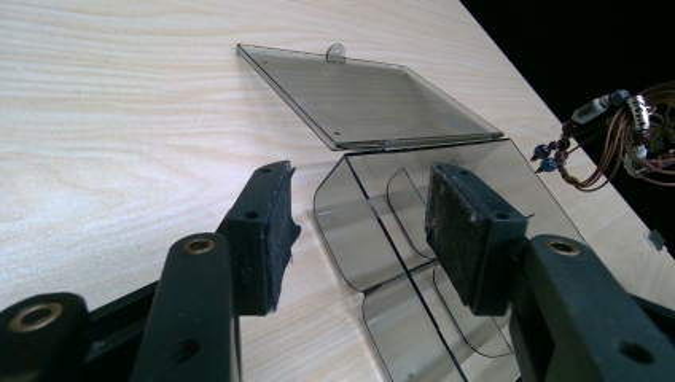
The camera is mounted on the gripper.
Depth of the spot at pixel (x=37, y=93) from the viewer?
Options: 58.9 cm | 30.2 cm | 15.5 cm
15.5 cm

Checking: how far is the spot at pixel (x=395, y=320) from my camera right now?
Options: 34.2 cm | 63.8 cm | 18.3 cm
18.3 cm

Quick check: how far is the spot at pixel (x=252, y=116) from the spot at pixel (x=37, y=93)?
Options: 15.8 cm | 10.2 cm
10.2 cm

How far is the spot at pixel (x=639, y=284) from where the picture was taken?
Options: 66.4 cm | 36.4 cm
36.4 cm

Judging from the image, how far is the spot at pixel (x=491, y=242) from the spot at pixel (x=639, y=284)?
Options: 41.1 cm | 28.1 cm
41.1 cm

Say the depth of the spot at pixel (x=491, y=242).
Options: 1.8 cm | 3.7 cm | 7.9 cm | 0.8 cm
7.9 cm

Camera-to-spot at pixel (x=198, y=198) range?
Options: 9.0 cm | 16.7 cm
16.7 cm

